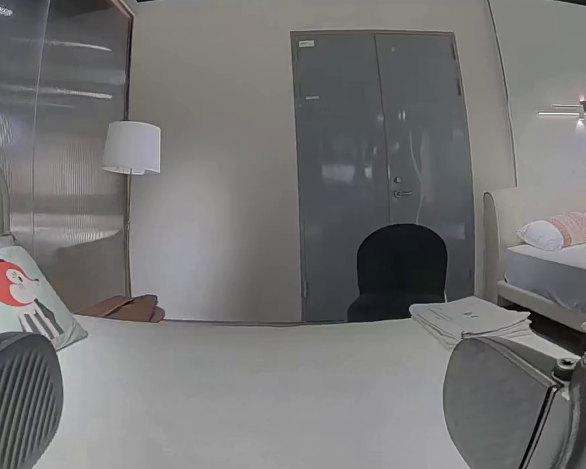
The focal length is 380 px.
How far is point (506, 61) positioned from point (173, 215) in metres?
3.23

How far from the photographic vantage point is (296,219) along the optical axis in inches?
112.46

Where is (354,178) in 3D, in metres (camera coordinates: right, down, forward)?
(0.481, -0.427, 2.911)

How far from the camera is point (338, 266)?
2.96 metres

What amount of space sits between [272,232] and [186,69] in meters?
1.47

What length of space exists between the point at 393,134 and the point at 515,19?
6.005ft

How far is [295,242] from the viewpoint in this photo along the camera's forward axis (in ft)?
9.38

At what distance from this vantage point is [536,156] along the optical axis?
2.94m

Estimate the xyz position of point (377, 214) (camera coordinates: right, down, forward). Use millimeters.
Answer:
(665, -145, 2943)

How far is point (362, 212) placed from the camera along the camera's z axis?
2.94 meters

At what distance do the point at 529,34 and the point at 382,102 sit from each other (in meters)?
1.78

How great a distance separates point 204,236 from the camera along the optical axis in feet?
9.18

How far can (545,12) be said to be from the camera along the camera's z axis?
278.7 centimetres

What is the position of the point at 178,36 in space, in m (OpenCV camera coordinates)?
(-0.931, -1.606, 2.694)

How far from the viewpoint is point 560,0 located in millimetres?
2749

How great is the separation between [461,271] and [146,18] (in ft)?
11.21

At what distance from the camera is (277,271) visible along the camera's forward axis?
9.409ft

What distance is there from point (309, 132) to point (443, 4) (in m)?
1.79
